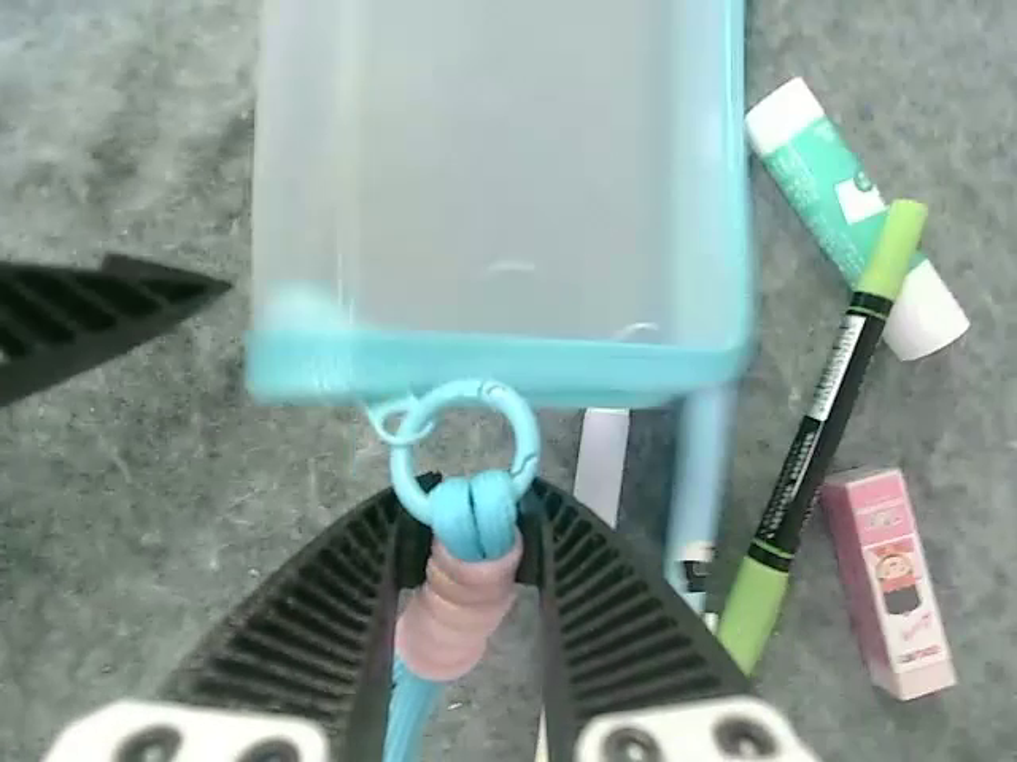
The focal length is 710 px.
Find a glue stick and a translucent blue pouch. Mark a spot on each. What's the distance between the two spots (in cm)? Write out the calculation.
Glue stick: at (842, 197), depth: about 18.9 cm
Translucent blue pouch: at (494, 177), depth: about 19.6 cm
Offset in the image plane: about 9.2 cm
Depth offset = 19.6 - 18.9 = 0.7 cm
Distance = sqrt(offset in the image plane^2 + depth offset^2) = sqrt(9.2^2 + 0.7^2) = 9.2 cm
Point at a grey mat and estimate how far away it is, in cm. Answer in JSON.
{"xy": [96, 129], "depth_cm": 18.9}
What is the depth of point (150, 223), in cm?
18.9
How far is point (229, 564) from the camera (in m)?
0.186
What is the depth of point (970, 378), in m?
0.208
